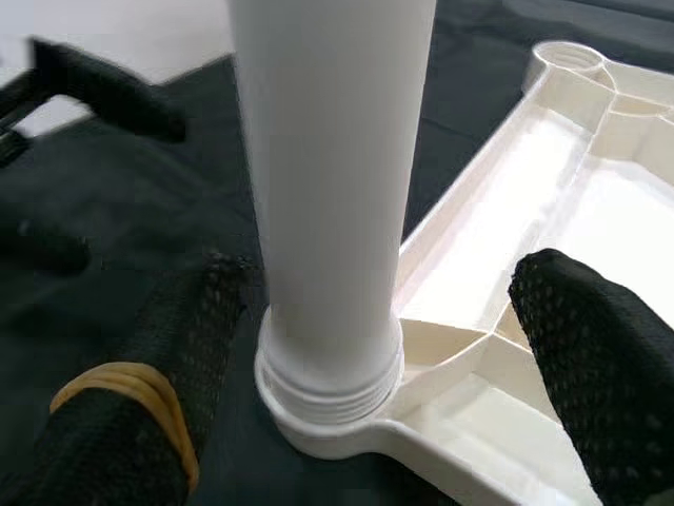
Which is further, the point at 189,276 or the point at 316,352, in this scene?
the point at 316,352

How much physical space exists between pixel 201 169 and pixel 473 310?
0.207 metres

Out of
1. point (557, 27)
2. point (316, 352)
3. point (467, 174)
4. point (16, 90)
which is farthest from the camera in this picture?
point (557, 27)

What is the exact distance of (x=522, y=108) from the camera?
12.68 inches

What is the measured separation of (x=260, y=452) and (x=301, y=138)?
0.427 ft

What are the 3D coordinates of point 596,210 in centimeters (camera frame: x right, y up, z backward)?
(16.5, 2.4, -26.9)

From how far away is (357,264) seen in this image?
0.357 feet

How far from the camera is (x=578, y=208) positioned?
272mm

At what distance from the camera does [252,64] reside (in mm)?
82

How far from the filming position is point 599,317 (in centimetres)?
7.2

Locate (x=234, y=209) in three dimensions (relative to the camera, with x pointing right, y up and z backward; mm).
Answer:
(-67, 25, -273)

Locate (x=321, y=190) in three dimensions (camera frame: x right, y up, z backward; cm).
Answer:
(-0.4, 1.3, -9.4)

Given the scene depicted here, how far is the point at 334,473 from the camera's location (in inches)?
6.27

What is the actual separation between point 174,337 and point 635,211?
11.58 inches

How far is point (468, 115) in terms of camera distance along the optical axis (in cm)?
36.6

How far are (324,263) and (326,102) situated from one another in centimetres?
4.0

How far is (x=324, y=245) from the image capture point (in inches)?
4.05

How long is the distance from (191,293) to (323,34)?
0.170ft

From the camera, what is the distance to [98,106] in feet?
0.649

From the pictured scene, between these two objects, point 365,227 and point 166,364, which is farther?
point 365,227

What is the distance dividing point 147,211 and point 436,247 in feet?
0.598

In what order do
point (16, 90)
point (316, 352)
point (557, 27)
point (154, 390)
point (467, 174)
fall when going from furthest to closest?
point (557, 27), point (467, 174), point (16, 90), point (316, 352), point (154, 390)

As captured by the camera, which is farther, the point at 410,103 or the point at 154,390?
the point at 410,103
